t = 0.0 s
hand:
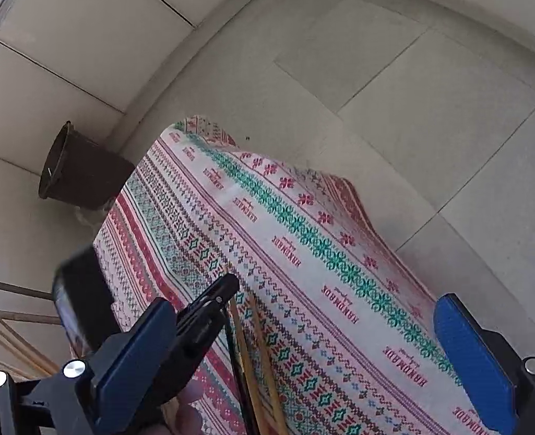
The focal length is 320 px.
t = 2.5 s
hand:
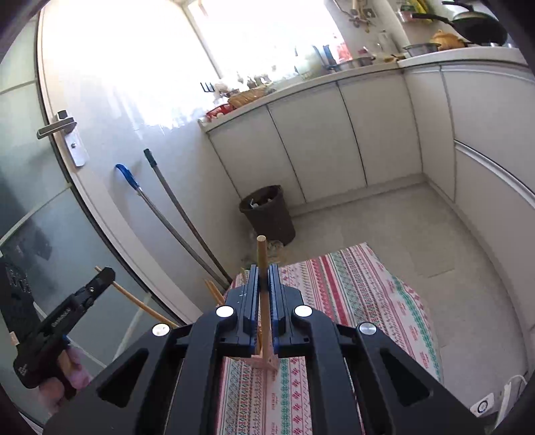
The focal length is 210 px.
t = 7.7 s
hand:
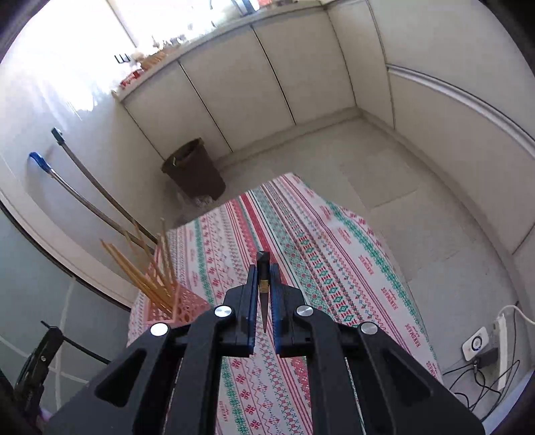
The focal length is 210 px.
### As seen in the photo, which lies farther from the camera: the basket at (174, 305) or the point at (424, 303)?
The point at (424, 303) sits farther back.

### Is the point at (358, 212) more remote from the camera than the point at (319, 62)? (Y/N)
N.

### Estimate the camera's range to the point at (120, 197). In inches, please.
Close to 27.9 inches.

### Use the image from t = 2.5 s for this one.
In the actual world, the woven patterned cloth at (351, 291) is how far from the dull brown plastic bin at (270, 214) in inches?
Best guess: 25.8 inches.

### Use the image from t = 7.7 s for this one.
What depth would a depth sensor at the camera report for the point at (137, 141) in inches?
Approximately 35.8 inches.

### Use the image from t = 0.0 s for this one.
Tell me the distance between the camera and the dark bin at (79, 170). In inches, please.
I'd estimate 33.8 inches.

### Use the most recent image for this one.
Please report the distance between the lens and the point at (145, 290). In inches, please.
Depth: 11.8 inches.

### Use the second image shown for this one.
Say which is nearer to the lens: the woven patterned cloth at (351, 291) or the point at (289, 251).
The woven patterned cloth at (351, 291) is the nearer one.

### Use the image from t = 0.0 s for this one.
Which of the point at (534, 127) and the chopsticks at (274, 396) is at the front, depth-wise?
The chopsticks at (274, 396), I think.

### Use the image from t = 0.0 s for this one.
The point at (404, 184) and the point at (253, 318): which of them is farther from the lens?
The more distant is the point at (404, 184).

